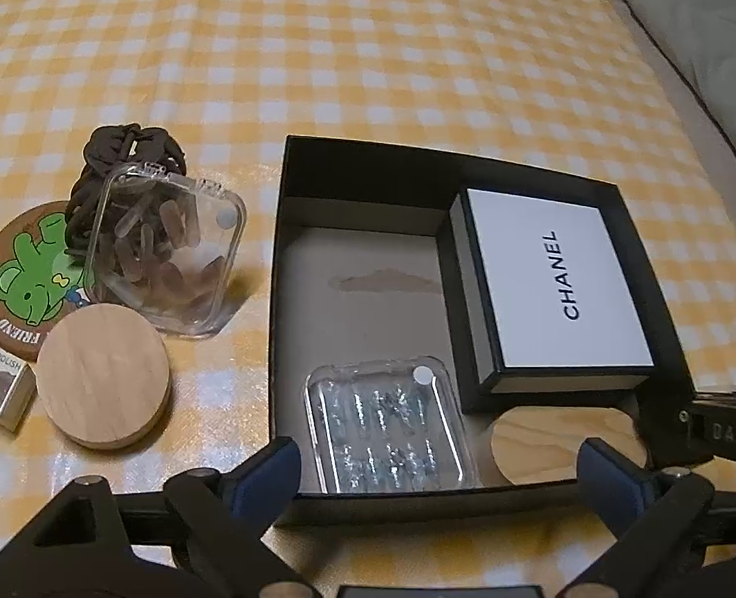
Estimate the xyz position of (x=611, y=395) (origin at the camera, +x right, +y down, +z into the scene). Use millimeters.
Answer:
(126, 50, 246)

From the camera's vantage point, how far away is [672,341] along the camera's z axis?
0.231 m

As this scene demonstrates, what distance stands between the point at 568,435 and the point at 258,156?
24.7cm

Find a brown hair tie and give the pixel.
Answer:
(121, 153)

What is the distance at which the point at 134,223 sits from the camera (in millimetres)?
230

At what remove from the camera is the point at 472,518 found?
0.737 ft

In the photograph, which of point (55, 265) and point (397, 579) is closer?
point (397, 579)

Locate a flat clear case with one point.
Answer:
[385,430]

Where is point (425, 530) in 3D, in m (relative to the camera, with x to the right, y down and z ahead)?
(0.024, 0.105, 0.219)

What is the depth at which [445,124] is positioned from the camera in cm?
36.9

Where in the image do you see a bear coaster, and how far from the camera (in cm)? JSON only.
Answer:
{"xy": [25, 276], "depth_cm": 23.7}

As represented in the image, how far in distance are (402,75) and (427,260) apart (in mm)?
181

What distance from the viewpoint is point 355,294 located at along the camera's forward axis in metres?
0.277

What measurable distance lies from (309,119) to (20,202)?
0.202 m

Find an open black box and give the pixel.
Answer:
[279,263]

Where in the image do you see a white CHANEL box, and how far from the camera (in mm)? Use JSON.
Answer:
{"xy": [550, 276], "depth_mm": 254}

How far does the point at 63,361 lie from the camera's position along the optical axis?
208mm

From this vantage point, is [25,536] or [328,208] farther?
[328,208]

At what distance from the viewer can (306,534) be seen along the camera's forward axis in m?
0.210

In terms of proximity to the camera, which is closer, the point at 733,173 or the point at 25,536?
the point at 25,536

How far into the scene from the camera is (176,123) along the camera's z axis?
0.319 metres

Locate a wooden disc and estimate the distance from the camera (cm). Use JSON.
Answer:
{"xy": [537, 435], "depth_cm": 23.1}

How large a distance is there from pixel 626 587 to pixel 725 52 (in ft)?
2.220
